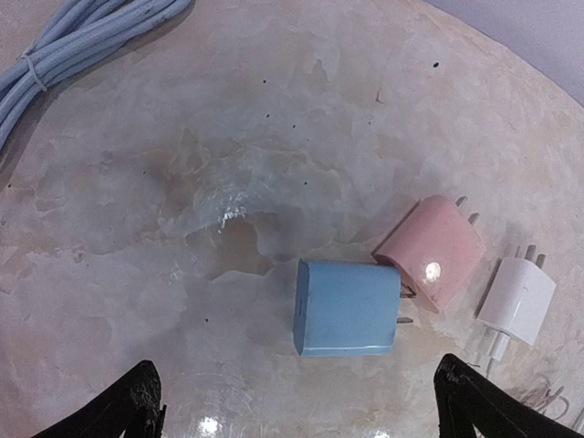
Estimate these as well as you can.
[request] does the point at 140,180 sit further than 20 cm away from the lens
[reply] no
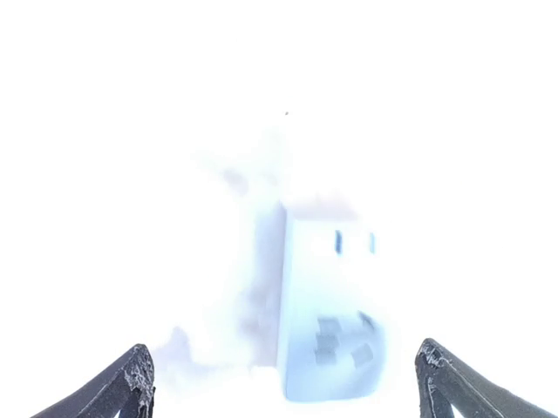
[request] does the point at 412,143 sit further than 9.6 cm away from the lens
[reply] yes
